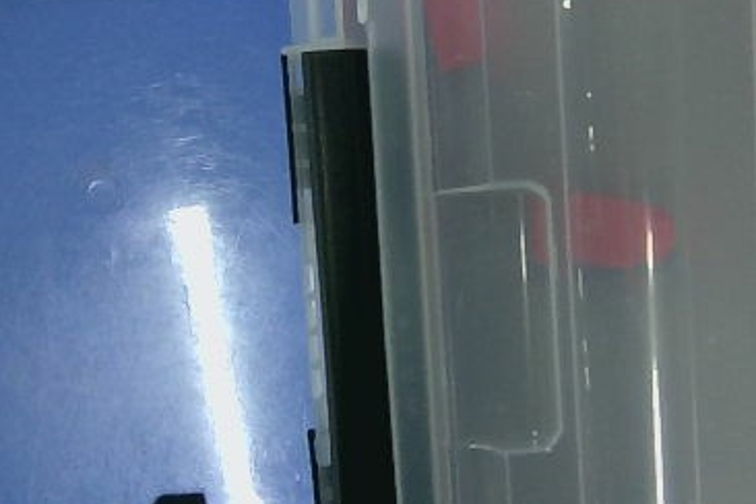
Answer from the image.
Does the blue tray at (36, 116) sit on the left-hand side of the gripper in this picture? yes
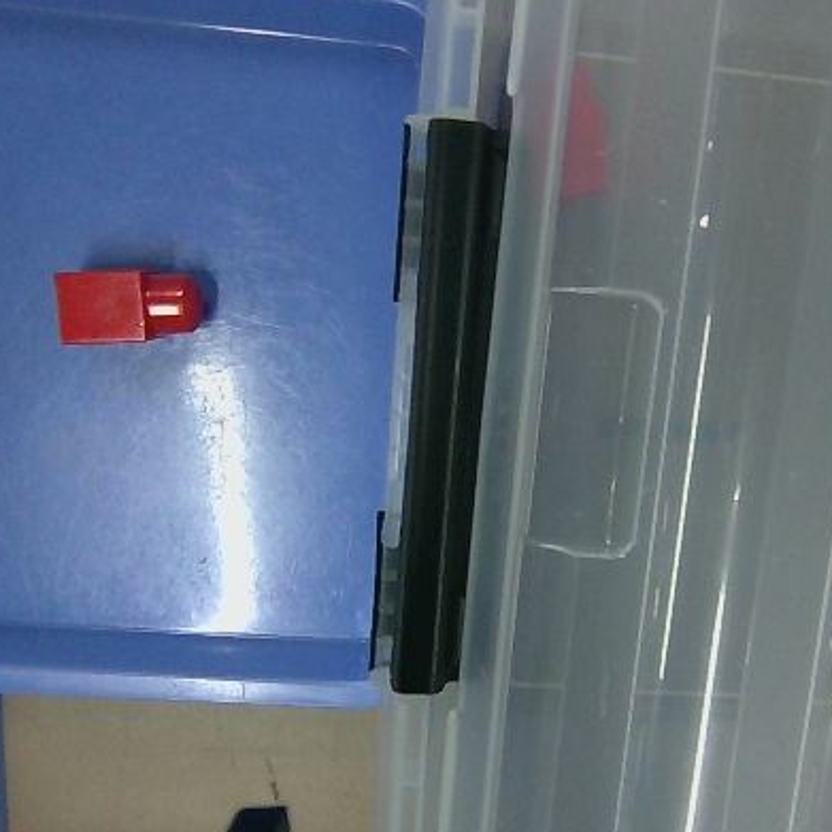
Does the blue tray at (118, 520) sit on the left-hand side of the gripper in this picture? yes
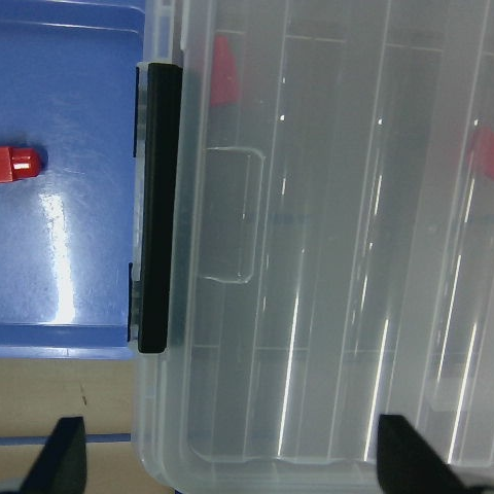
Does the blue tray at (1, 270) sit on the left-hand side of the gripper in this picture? yes
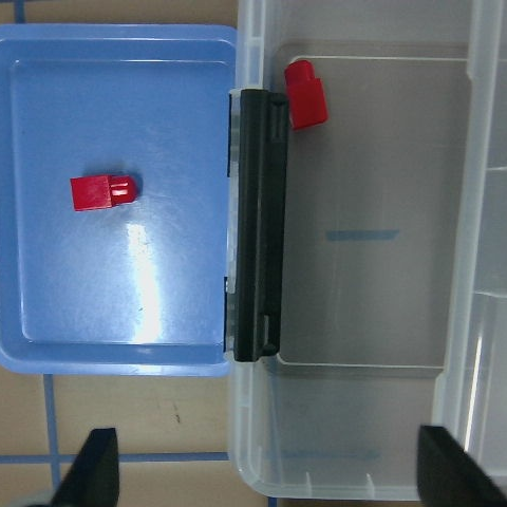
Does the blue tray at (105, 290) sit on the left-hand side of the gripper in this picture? yes
